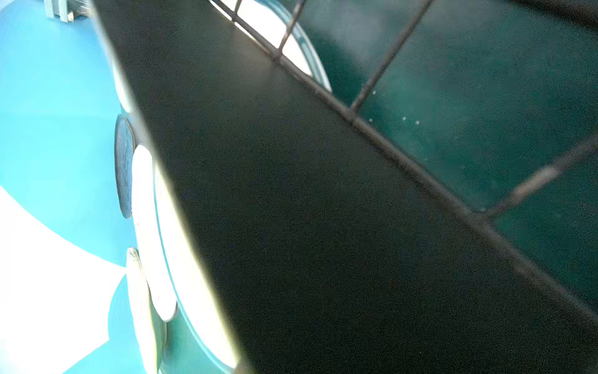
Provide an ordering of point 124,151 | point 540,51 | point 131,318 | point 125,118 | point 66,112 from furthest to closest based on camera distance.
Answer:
1. point 131,318
2. point 66,112
3. point 124,151
4. point 125,118
5. point 540,51

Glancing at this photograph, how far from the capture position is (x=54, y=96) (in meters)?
0.419

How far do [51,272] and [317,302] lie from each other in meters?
0.613

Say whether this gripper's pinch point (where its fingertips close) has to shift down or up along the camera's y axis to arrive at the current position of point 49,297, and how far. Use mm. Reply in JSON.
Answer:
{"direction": "down", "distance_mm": 170}

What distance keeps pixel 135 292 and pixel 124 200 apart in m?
0.175

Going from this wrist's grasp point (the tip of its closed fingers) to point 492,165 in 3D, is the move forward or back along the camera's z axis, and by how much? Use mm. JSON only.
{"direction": "back", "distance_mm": 39}

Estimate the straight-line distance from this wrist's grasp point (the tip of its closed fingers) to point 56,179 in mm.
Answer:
574

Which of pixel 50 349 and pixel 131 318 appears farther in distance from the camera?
pixel 131 318

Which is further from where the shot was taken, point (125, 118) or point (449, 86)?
point (125, 118)

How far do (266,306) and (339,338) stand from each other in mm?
13

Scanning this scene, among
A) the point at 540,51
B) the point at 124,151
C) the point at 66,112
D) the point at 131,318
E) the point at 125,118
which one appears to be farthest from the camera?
the point at 131,318

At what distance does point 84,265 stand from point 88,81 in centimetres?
35.9

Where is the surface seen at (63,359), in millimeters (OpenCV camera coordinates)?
(-444, 330, 396)

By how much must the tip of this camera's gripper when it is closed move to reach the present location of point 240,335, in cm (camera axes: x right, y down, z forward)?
(-0.9, -2.4, -5.8)

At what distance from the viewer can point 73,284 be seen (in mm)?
413

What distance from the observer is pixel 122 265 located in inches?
18.33

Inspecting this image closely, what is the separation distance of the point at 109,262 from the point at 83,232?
0.077 meters

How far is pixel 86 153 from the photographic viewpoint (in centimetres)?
43.9

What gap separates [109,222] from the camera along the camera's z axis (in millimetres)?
457

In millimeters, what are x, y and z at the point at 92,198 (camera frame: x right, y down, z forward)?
(-438, 54, 442)

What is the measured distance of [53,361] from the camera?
388 mm

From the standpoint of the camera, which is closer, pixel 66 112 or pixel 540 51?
pixel 540 51

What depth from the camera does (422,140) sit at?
2.60 inches

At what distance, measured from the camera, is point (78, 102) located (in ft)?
1.439

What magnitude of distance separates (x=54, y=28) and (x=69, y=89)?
0.390ft

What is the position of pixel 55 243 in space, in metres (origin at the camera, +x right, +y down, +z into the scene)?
(-0.469, 0.131, 0.403)

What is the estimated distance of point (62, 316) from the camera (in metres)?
0.400
